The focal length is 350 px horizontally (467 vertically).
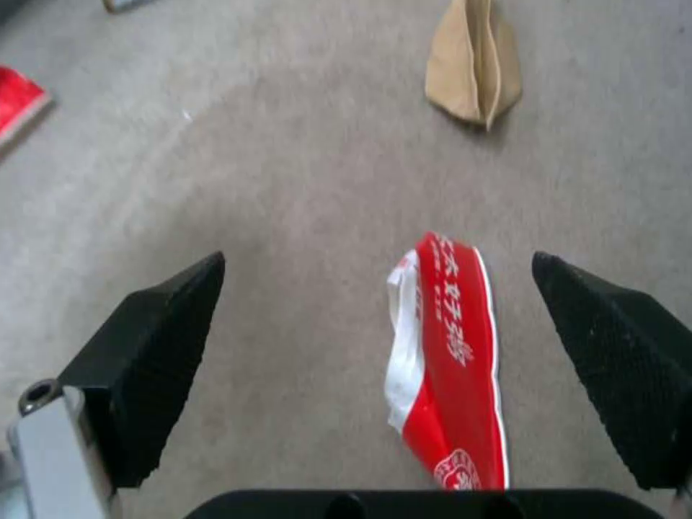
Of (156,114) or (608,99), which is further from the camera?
(156,114)

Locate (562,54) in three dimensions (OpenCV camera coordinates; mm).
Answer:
(230, -164, 371)

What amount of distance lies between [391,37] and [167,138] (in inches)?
12.02

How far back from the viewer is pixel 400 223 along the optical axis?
319mm

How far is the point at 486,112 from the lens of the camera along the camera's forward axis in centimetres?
33.6

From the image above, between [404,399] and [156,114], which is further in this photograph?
[156,114]

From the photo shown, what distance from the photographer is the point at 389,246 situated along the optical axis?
0.31m

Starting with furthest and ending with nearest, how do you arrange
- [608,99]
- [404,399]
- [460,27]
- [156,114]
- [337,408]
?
[156,114]
[460,27]
[608,99]
[337,408]
[404,399]

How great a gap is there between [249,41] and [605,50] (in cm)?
45.1

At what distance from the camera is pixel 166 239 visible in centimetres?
36.9

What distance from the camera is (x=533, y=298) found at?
10.62 inches

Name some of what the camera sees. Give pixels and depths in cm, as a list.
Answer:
- red packet (447, 375): 22.6 cm

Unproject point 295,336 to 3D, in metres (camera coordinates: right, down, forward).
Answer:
(-0.043, 0.048, 0.290)

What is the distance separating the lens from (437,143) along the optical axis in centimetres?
35.1

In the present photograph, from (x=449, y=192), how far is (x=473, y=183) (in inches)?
0.91

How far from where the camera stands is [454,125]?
1.174 feet

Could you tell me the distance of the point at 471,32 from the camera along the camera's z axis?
1.256ft

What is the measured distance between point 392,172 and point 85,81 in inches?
21.11
